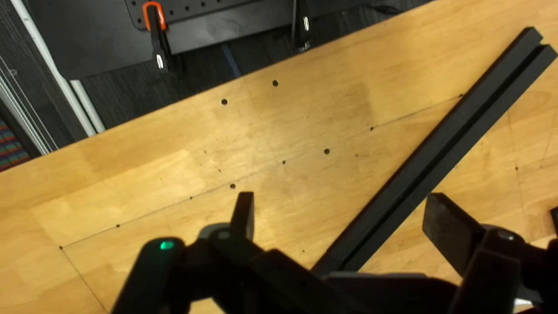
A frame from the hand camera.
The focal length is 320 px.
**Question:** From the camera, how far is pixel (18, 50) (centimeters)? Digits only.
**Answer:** 127.5

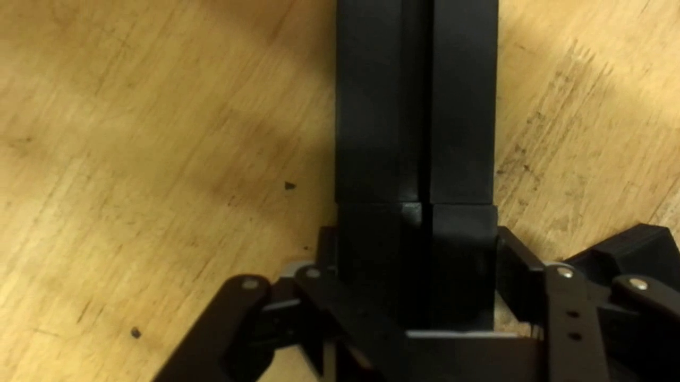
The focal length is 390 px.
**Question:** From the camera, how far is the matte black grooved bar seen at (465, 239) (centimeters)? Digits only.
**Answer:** 15.3

